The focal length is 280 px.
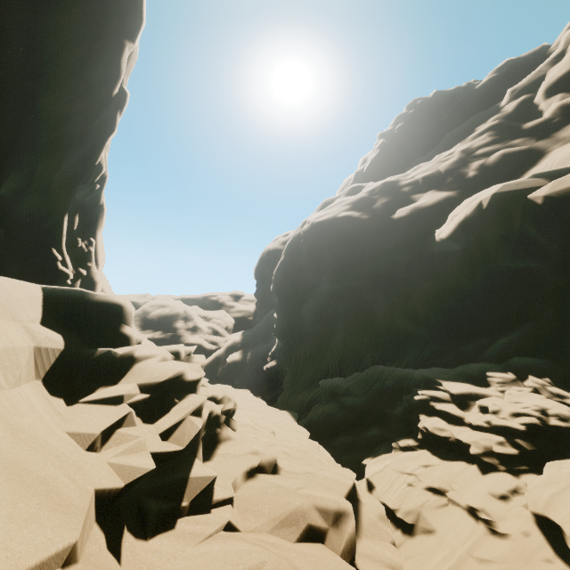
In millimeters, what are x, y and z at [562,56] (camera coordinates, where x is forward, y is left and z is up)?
(33000, -32123, 26452)

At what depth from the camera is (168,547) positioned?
3.46 metres

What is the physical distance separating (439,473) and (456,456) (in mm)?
1441

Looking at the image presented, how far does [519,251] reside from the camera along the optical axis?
18.0 meters

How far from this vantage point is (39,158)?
41.6 feet

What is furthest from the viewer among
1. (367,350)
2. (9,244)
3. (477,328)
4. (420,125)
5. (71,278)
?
(420,125)

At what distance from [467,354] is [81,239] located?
27282 millimetres

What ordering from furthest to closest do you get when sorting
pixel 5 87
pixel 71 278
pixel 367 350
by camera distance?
pixel 367 350, pixel 71 278, pixel 5 87

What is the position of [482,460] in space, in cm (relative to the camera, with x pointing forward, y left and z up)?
(1152, -798, -708)

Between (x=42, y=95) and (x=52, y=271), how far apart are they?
9.26m

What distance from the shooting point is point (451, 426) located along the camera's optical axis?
44.9 feet

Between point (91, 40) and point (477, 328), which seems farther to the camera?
point (477, 328)

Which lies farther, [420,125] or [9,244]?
[420,125]

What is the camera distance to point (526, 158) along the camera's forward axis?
2883cm

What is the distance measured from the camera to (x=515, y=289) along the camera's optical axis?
19188 millimetres

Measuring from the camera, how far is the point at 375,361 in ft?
92.5

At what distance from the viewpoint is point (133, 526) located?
3422 millimetres

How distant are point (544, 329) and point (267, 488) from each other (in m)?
19.3

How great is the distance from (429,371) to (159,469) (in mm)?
17592

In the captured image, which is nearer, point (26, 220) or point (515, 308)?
point (26, 220)

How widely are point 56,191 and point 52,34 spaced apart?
703cm

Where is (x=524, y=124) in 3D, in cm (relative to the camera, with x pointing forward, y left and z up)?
(3222, -2703, 1817)

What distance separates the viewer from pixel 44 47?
1050cm
